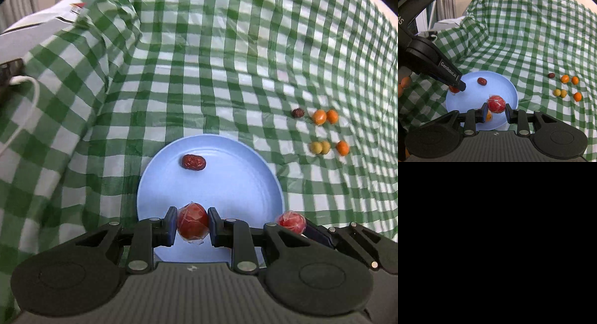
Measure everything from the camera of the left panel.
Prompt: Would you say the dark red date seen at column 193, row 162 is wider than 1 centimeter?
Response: yes

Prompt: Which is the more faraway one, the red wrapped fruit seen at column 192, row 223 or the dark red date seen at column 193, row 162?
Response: dark red date

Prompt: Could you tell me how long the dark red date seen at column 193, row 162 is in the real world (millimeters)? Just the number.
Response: 34

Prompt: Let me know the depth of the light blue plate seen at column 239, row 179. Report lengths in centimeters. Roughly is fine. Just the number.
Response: 26

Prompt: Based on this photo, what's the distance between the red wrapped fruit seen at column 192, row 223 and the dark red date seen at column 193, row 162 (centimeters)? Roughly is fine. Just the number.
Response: 13

